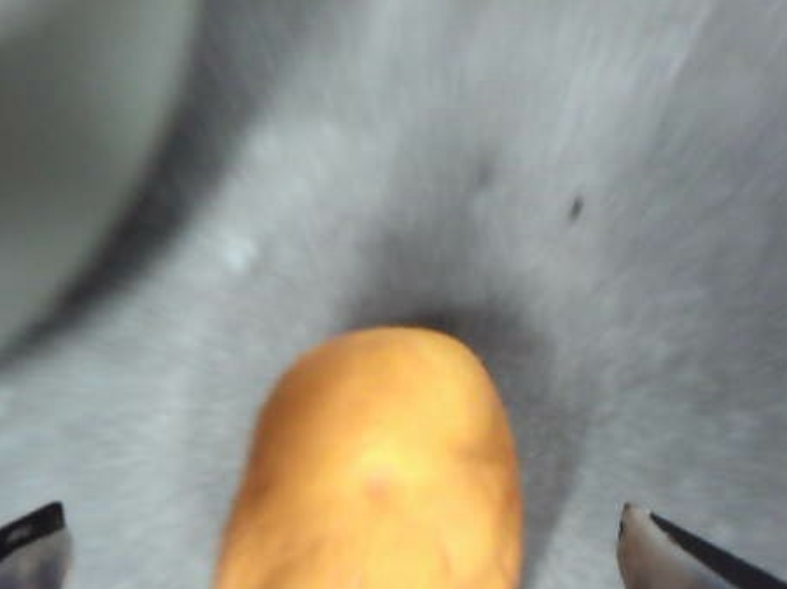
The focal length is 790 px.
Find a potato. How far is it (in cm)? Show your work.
Location: (373, 533)
Edge pixels: (227, 523), (520, 573)
Size in the image = √((520 - 227)² + (573 - 523)²) = 297 px
True size ≈ 6.0 cm
Distance = focal length × true size / size in the image = 790 × 6.0 / 297 = 16.0 cm
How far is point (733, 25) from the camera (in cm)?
20.1
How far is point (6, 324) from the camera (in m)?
0.181
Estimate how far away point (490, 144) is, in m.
0.207
